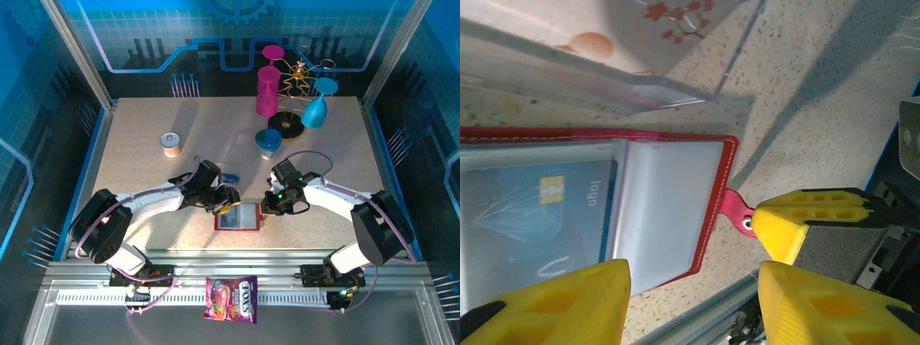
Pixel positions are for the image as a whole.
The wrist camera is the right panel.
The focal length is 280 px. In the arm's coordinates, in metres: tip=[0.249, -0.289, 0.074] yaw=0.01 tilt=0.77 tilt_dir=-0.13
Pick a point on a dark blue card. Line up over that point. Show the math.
Dark blue card: at (532, 208)
Spot straight below the gripper: (613, 203)
Gap right in the picture ≈ -0.031 m
Gap up in the picture ≈ 0.014 m
Picture right, in the arm's axes = (cos(yaw), sin(yaw)) = (cos(0.01), sin(0.01)) = (1.000, 0.010)
Picture up, in the arm's axes = (-sin(yaw), cos(yaw)) = (-0.010, 1.000)
Move = gap right * picture right + gap up * picture up = -0.031 * (1.000, 0.010) + 0.014 * (-0.010, 1.000) = (-0.031, 0.014) m
Goal = tip + move = (0.249, -0.289) + (-0.031, 0.014) = (0.218, -0.275) m
Length of the move = sqrt((-0.031)^2 + 0.014^2) = 0.034 m
Lined up before the move (within 0.02 m)? 0.034 >= 0.02, so no
